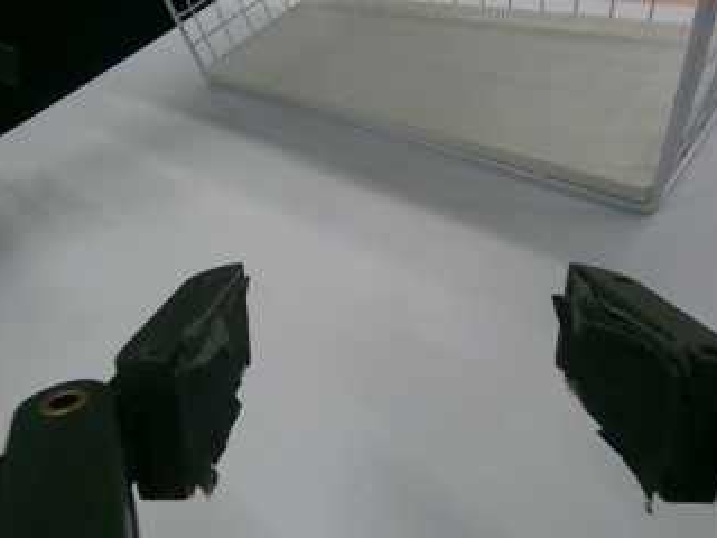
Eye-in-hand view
> Depth estimate for the surface at (x=265, y=247), please. [inches]
11.7
> What's the distance from my viewpoint to the surface at (x=469, y=126), in inches?
11.6
> How far is the surface at (x=39, y=178) from where the picture was taken, in inches?
16.6
> How far does the surface at (x=108, y=196) sit from the surface at (x=680, y=362), in inches?
15.6
> Depth-wise, which is further back, the surface at (x=570, y=41) or the surface at (x=680, y=362)?
surface at (x=570, y=41)
> Is the surface at (x=108, y=196) at less than 24 inches from the camera? Write 1 for yes and 0 for no.
1
